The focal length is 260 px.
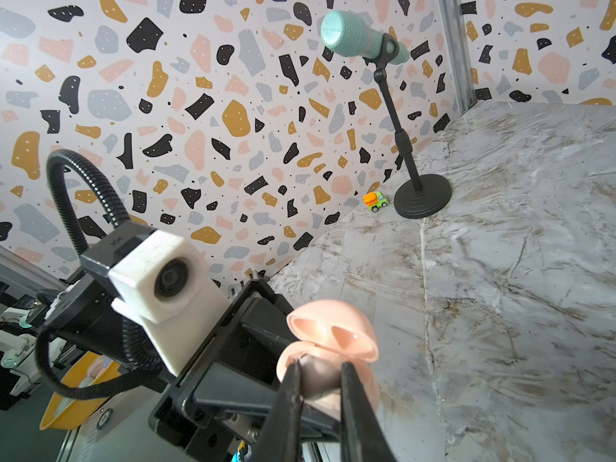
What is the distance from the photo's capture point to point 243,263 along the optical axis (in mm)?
681

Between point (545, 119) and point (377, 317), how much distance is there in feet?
1.64

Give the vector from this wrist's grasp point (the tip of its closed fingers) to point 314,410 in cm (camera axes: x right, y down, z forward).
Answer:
(-0.1, 2.7, 2.4)

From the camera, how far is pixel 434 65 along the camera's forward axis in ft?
2.11

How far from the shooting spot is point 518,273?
34.2 cm

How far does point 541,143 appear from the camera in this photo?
459mm

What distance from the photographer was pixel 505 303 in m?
0.33

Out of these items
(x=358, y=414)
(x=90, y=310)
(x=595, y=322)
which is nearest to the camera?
(x=358, y=414)

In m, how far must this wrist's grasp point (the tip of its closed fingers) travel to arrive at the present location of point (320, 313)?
0.03

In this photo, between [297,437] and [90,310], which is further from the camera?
[90,310]

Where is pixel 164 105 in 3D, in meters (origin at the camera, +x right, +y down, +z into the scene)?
(-0.271, -0.224, 0.504)

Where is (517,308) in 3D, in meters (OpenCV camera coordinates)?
(0.268, 0.093, 0.317)

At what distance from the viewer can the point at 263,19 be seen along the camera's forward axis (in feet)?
1.65

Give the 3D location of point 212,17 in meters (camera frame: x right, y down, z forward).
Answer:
(-0.173, -0.365, 0.478)

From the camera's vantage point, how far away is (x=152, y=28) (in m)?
0.46

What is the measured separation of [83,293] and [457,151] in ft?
2.17

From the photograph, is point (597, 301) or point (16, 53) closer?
point (597, 301)

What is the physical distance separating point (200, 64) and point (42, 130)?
28.2cm

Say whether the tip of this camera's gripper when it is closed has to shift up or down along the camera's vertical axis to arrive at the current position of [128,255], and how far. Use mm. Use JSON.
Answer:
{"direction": "up", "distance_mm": 39}

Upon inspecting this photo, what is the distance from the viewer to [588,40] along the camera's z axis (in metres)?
0.43

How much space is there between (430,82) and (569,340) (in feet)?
2.02

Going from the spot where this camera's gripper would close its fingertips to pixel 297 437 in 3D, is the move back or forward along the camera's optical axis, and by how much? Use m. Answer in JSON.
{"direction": "back", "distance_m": 0.027}

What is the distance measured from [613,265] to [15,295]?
1.03 metres

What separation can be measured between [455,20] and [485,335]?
66.0cm

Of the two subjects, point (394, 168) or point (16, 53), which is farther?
point (394, 168)

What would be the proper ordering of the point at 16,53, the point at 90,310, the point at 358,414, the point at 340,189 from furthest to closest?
the point at 340,189, the point at 16,53, the point at 90,310, the point at 358,414

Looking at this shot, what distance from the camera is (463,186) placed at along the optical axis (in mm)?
495
